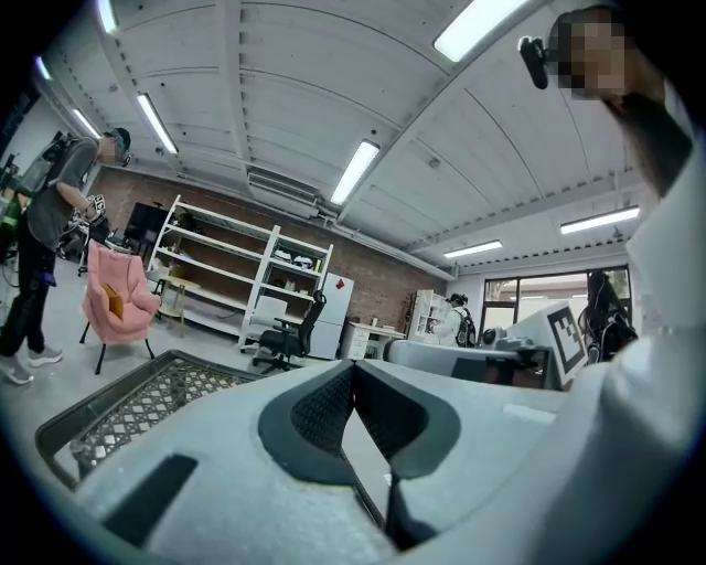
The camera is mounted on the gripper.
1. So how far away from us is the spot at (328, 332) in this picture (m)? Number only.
2.89
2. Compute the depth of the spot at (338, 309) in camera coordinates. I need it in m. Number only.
2.99
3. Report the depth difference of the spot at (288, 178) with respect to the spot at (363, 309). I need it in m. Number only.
-1.34
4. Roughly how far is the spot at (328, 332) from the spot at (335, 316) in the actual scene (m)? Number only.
0.33
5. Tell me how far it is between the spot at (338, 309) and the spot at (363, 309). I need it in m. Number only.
1.06
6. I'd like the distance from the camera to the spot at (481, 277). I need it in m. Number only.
4.22
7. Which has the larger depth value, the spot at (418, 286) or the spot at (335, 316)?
spot at (418, 286)
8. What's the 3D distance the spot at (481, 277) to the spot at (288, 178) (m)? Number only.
5.47
